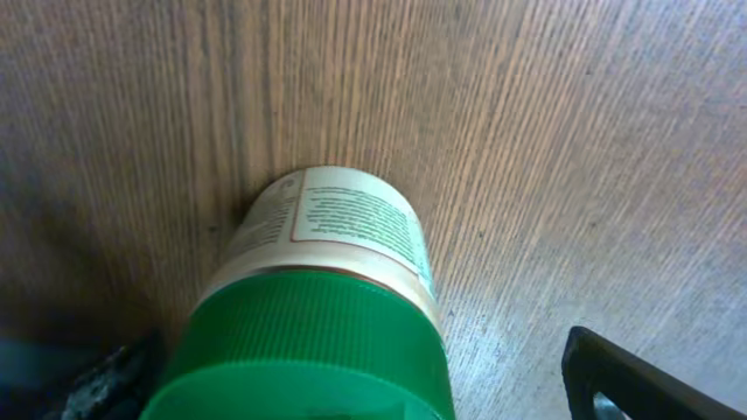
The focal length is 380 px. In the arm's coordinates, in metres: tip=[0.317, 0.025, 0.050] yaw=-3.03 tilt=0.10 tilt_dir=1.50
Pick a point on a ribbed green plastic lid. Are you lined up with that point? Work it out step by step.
Ribbed green plastic lid: pixel (302, 356)
Going straight down, the gripper lands at: (373, 221)
Error right in the image ≈ -0.010 m
Error up in the image ≈ 0.023 m (measured parallel to the ground, though from here the point appears below the landing spot)
Image right, in the arm's axes = (cos(yaw), sin(yaw)) = (cos(-3.03), sin(-3.03)) = (-0.994, -0.111)
Image up, in the arm's axes = (-sin(yaw), cos(yaw)) = (0.111, -0.994)
Move = error right * image right + error up * image up = -0.010 * (-0.994, -0.111) + 0.023 * (0.111, -0.994) = (0.012, -0.022) m
New position = tip + move = (0.317, 0.025) + (0.012, -0.022) = (0.329, 0.003) m
Distance to move = sqrt(0.012^2 + (-0.022)^2) = 0.025 m
Lined up (within 0.02 m)? 0.025 >= 0.02, so no
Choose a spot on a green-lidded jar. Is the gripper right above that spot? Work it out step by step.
Green-lidded jar: pixel (337, 245)
Going straight down, the gripper lands at: (373, 221)
Error right in the image ≈ -0.007 m
Error up in the image ≈ 0.026 m (measured parallel to the ground, though from here the point appears below the landing spot)
Image right, in the arm's axes = (cos(yaw), sin(yaw)) = (cos(-3.03), sin(-3.03)) = (-0.994, -0.111)
Image up, in the arm's axes = (-sin(yaw), cos(yaw)) = (0.111, -0.994)
Move = error right * image right + error up * image up = -0.007 * (-0.994, -0.111) + 0.026 * (0.111, -0.994) = (0.010, -0.025) m
New position = tip + move = (0.317, 0.025) + (0.010, -0.025) = (0.327, 0.000) m
Distance to move = sqrt(0.010^2 + (-0.025)^2) = 0.027 m
Lined up (within 0.02 m)? 0.027 >= 0.02, so no
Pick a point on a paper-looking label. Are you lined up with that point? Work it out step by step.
Paper-looking label: pixel (356, 216)
Going straight down, the gripper lands at: (373, 221)
Error right in the image ≈ -0.004 m
Error up in the image ≈ 0.025 m
Image right, in the arm's axes = (cos(yaw), sin(yaw)) = (cos(-3.03), sin(-3.03)) = (-0.994, -0.111)
Image up, in the arm's axes = (-sin(yaw), cos(yaw)) = (0.111, -0.994)
Move = error right * image right + error up * image up = -0.004 * (-0.994, -0.111) + 0.025 * (0.111, -0.994) = (0.007, -0.024) m
New position = tip + move = (0.317, 0.025) + (0.007, -0.024) = (0.324, 0.001) m
Distance to move = sqrt(0.007^2 + (-0.024)^2) = 0.025 m
Lined up (within 0.02 m)? 0.025 >= 0.02, so no
